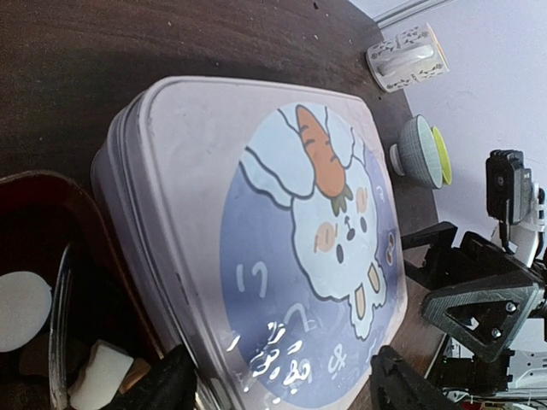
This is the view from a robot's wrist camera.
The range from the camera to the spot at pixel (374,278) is 16.2cm.
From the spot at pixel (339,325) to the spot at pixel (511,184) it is 15.7cm.
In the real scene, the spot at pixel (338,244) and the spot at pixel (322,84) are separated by 22.0cm, point to point.
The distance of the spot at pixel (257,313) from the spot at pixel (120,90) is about 13.9cm.
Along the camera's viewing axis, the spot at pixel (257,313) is 9.8cm out.
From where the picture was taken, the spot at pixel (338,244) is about 13.8cm away.
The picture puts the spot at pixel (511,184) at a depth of 15.9cm.
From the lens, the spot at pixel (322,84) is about 29.2cm away.
